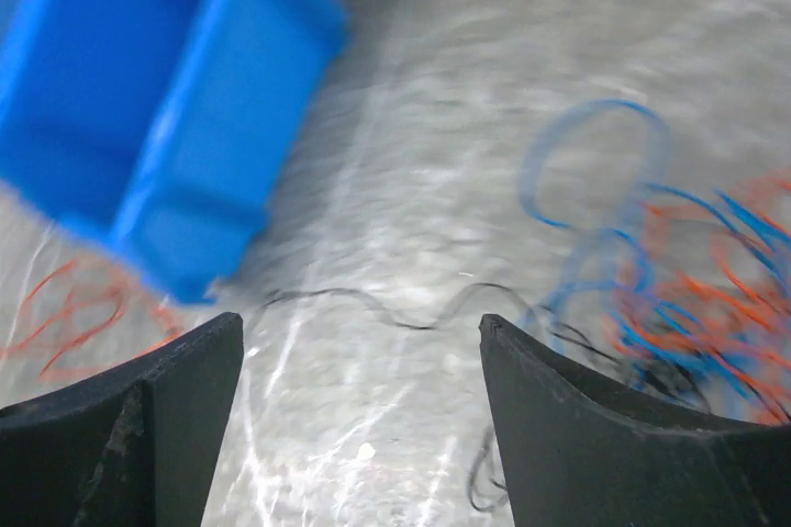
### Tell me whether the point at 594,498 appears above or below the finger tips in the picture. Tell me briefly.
In the picture, the point at 594,498 is below the finger tips.

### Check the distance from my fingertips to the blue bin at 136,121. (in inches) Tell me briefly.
12.5 inches in a straight line.

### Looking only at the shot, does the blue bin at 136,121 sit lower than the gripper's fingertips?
No.

